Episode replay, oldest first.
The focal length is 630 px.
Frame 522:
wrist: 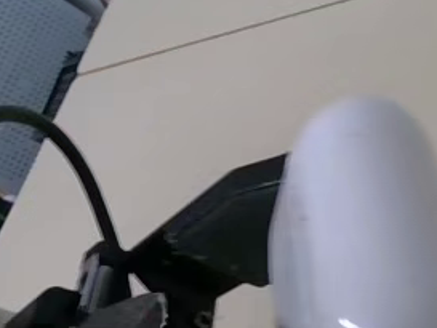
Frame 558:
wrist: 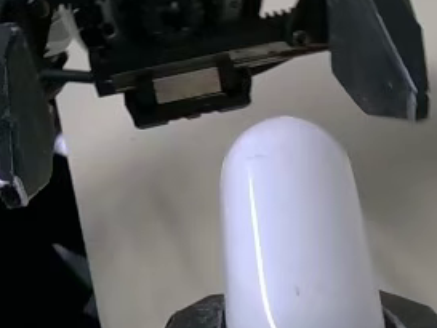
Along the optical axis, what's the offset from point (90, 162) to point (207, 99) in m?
-0.231 metres
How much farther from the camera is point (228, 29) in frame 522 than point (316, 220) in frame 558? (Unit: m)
0.403 metres
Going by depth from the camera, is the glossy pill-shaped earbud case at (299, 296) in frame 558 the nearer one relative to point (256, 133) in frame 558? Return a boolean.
true
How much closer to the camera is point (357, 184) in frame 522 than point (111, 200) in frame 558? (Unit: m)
0.307 metres
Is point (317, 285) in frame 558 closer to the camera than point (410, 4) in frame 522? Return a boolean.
true
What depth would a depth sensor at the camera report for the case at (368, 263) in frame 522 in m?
0.074 metres
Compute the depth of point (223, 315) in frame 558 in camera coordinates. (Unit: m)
0.081 metres
